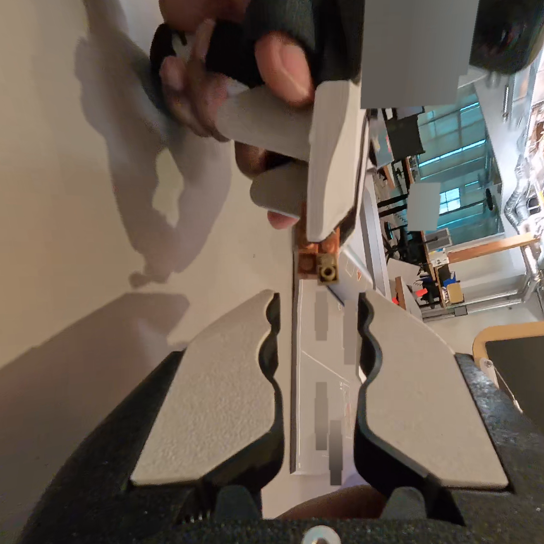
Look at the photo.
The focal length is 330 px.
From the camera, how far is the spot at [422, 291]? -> 353.2 centimetres
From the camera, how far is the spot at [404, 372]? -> 8.0 centimetres
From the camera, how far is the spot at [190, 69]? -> 18.5 centimetres
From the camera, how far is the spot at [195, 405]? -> 7.7 centimetres
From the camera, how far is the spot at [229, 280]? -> 22.4 centimetres
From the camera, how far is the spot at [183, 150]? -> 22.3 centimetres
